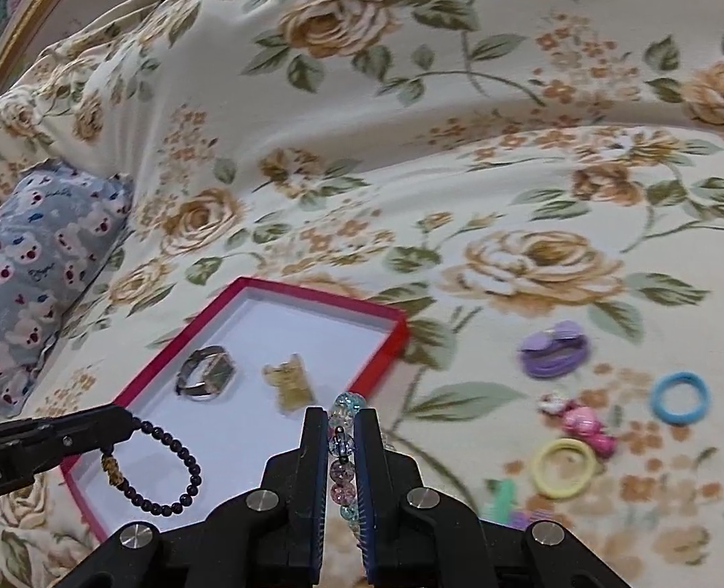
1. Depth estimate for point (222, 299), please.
426 mm
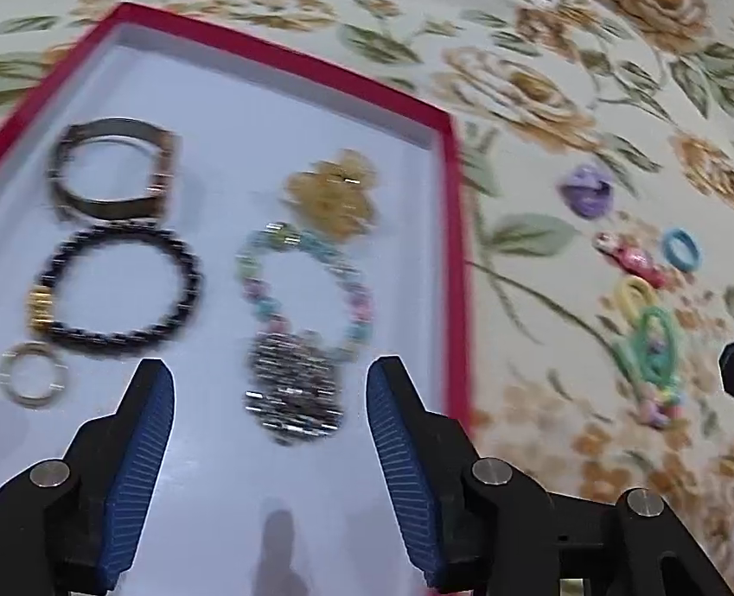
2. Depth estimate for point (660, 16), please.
572 mm
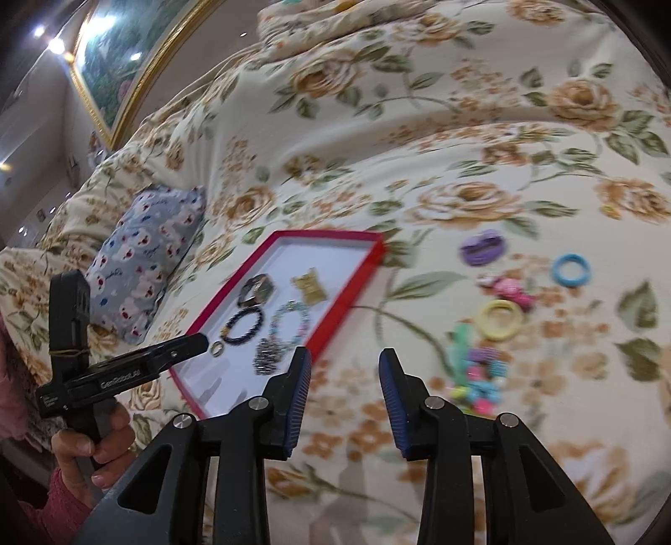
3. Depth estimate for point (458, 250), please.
254 mm
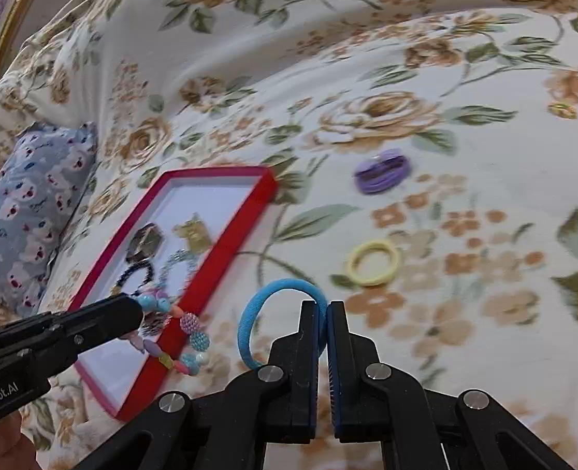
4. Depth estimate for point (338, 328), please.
102 mm
